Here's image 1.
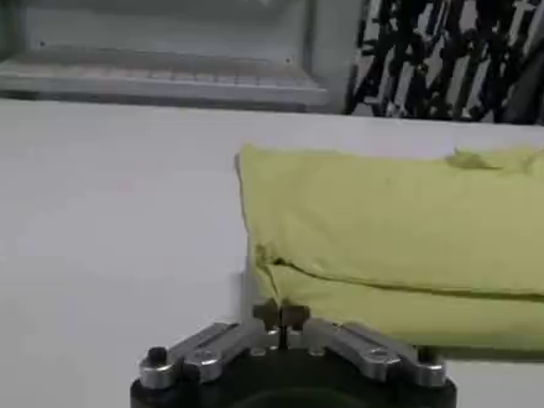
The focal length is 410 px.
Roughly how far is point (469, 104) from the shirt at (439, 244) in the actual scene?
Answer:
~51.3 inches.
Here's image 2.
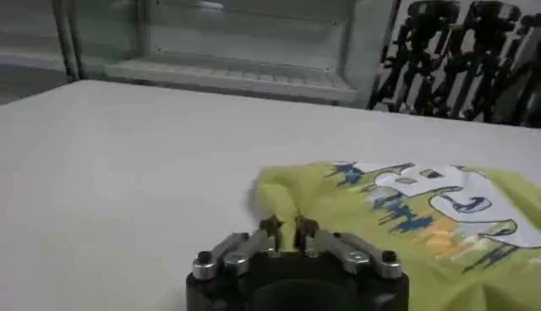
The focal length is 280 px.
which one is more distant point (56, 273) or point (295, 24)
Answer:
Point (295, 24).
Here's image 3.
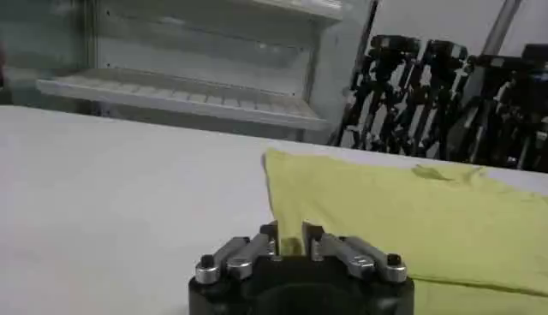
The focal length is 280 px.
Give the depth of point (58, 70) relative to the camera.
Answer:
~37.2 inches.
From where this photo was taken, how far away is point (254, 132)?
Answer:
~52.5 inches.
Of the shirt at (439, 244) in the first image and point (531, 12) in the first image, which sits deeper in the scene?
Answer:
Point (531, 12) in the first image.
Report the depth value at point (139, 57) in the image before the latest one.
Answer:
~45.7 inches.
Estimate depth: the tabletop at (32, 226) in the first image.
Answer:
~12.2 inches.
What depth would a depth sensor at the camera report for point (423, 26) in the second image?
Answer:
~40.8 inches.
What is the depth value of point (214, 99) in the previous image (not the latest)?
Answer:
~20.9 inches.
